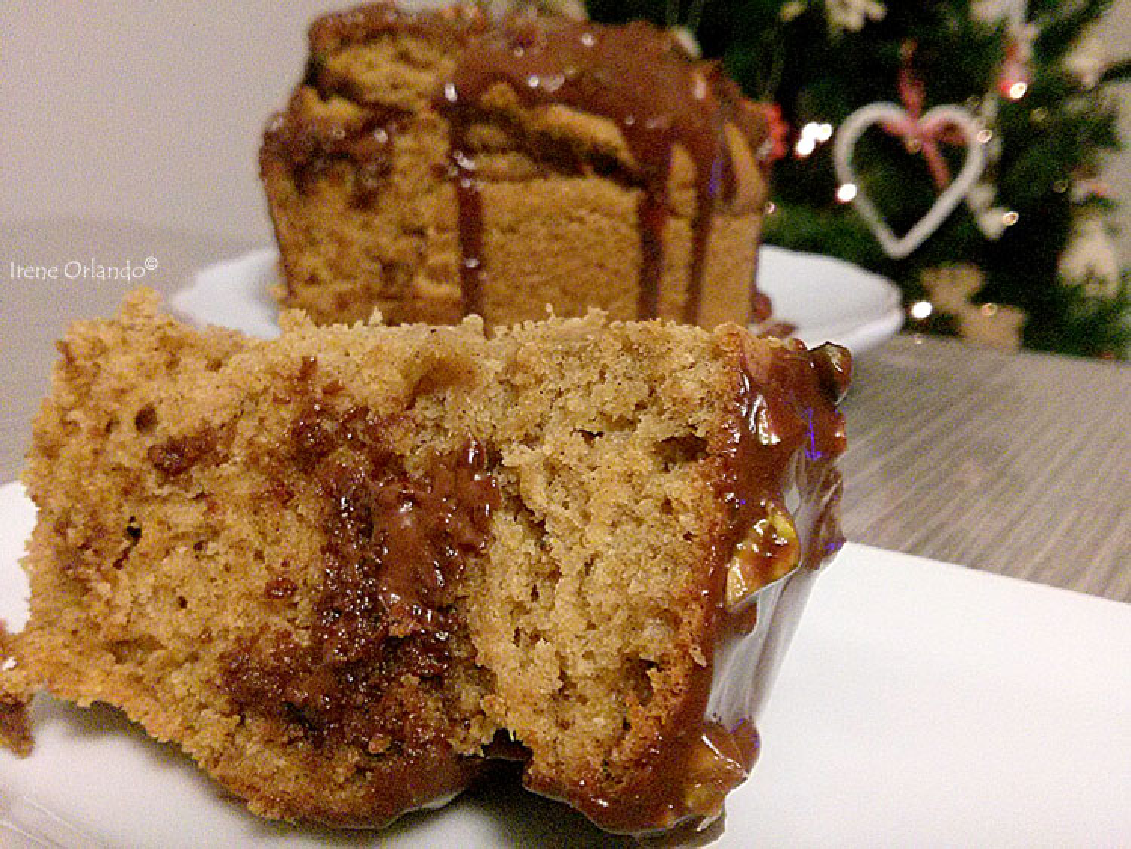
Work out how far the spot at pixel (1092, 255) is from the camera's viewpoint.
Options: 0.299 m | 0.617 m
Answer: 0.617 m
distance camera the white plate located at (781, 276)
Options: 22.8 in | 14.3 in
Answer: 22.8 in
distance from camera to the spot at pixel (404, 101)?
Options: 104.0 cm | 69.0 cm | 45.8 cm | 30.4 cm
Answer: 45.8 cm
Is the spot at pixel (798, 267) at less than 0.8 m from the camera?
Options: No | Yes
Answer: Yes
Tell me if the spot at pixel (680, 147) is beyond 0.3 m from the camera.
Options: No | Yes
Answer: Yes
